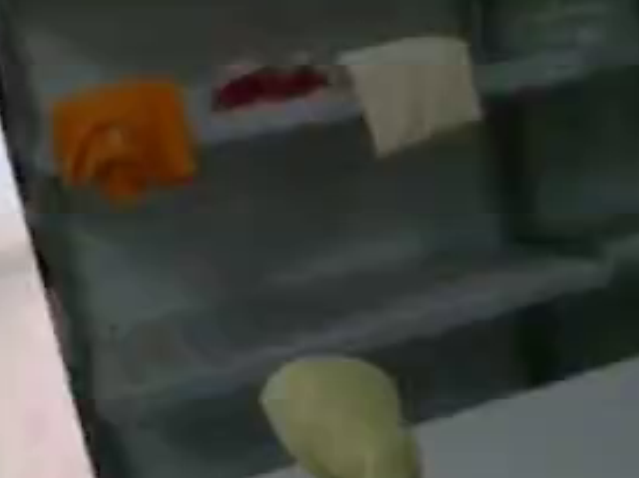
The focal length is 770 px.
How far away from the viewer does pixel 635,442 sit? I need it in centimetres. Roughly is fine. Approx. 56 centimetres
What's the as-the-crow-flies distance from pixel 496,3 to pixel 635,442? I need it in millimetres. Approx. 1237 millimetres
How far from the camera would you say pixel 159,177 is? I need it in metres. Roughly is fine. Approx. 1.09 metres
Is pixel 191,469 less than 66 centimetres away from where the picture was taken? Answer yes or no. No
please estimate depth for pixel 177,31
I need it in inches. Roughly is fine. Approx. 59 inches
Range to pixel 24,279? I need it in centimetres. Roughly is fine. Approx. 159 centimetres
